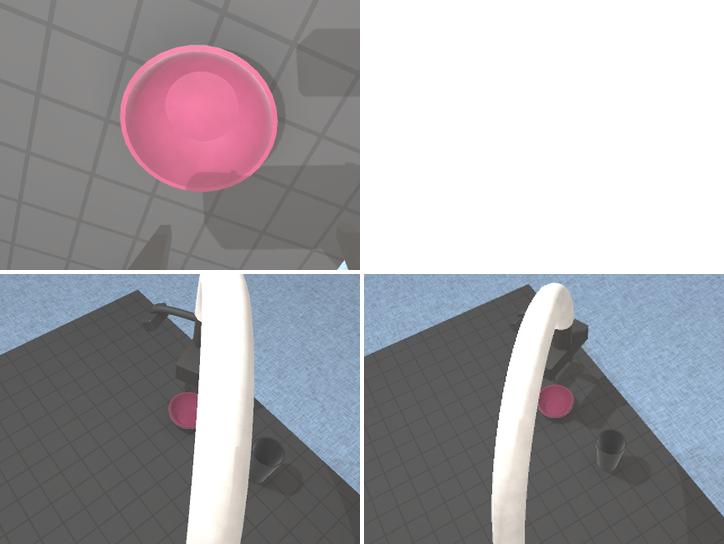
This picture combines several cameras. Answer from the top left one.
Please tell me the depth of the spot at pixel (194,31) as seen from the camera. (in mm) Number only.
238
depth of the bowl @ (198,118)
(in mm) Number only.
257
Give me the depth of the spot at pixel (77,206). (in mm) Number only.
306
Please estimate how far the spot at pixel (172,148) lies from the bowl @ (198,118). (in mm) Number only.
28
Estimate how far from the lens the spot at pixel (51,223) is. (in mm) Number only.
317
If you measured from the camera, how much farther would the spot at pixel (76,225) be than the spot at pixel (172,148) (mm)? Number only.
55
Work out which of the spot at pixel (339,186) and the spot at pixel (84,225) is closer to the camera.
spot at pixel (339,186)
